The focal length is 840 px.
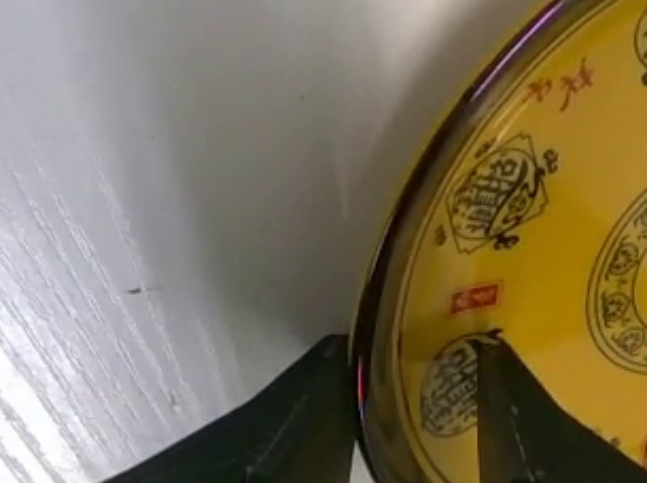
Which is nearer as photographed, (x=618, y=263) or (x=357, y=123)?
(x=357, y=123)

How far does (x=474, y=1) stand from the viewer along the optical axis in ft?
0.40

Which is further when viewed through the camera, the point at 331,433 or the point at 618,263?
the point at 618,263

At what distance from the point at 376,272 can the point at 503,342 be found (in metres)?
0.03

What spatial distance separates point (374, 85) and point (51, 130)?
4.5cm

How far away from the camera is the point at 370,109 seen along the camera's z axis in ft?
0.41

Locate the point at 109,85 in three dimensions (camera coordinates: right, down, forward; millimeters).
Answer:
(-28, -21, 116)

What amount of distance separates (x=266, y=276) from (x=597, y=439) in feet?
0.20

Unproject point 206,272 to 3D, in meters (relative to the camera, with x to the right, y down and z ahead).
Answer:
(-0.018, 0.005, 0.134)

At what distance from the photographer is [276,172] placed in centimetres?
12.8

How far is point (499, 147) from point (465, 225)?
14 millimetres

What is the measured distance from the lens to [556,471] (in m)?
0.08

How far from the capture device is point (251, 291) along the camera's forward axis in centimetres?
13.8

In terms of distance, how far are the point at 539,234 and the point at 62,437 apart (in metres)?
0.09

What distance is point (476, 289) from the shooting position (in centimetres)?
14.1

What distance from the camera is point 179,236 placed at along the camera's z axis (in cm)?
13.0

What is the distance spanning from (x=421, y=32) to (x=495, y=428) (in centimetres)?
5.8

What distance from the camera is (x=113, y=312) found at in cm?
13.4

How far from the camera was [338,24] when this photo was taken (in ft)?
0.39

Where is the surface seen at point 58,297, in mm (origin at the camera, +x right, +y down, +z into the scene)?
(-39, 8, 131)
